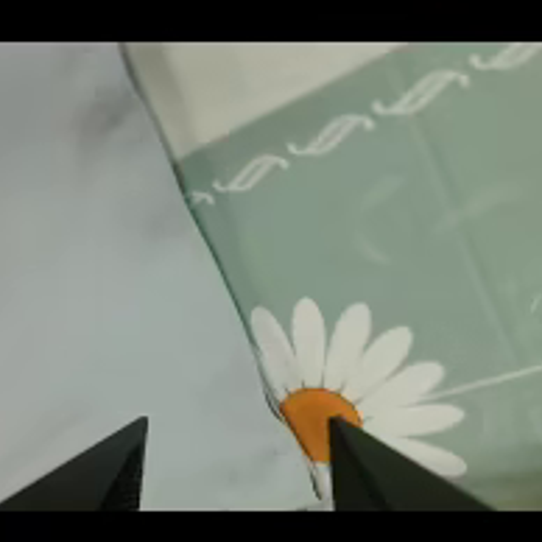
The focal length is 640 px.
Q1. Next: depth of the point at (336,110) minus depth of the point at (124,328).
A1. -2.2 inches

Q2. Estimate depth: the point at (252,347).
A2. 11.1 inches

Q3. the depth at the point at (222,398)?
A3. 11.6 inches

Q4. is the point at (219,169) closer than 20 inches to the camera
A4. yes

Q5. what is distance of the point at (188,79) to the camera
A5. 10.5 inches

